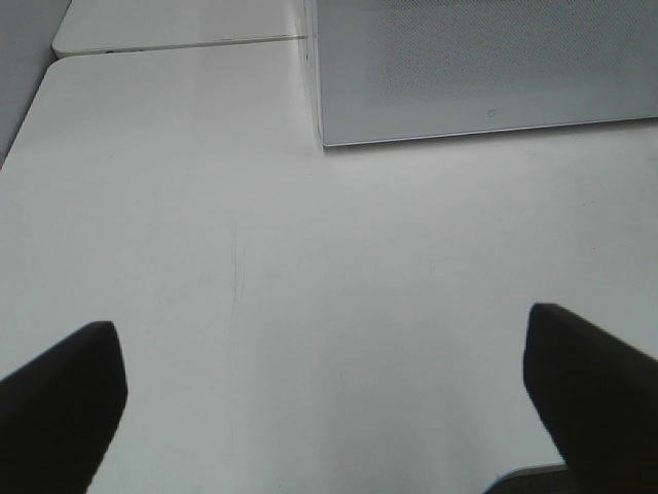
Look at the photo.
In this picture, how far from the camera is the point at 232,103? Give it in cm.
59.9 cm
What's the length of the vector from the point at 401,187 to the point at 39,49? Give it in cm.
50.4 cm
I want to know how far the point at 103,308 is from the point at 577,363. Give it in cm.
40.4 cm
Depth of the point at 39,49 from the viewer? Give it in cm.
65.5 cm
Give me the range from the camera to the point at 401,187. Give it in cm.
49.9 cm
